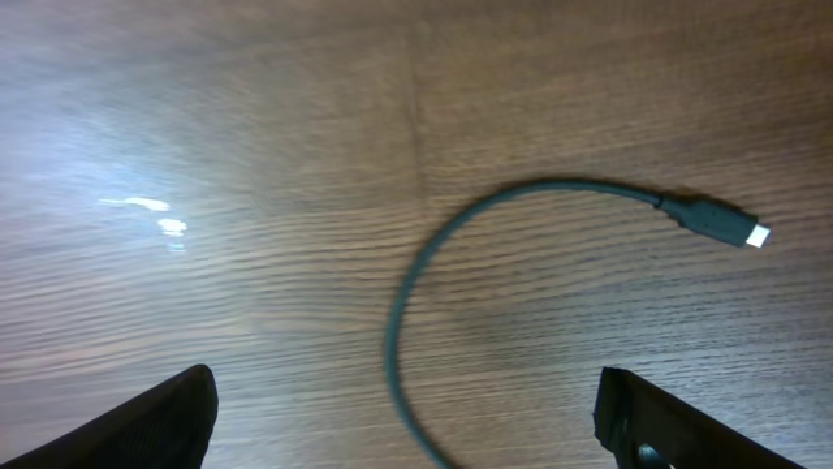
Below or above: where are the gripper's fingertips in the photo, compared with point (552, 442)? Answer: above
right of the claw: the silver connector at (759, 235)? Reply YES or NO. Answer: YES
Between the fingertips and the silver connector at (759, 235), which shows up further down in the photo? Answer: the fingertips
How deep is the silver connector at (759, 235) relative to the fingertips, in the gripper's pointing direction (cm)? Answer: 6.7 cm
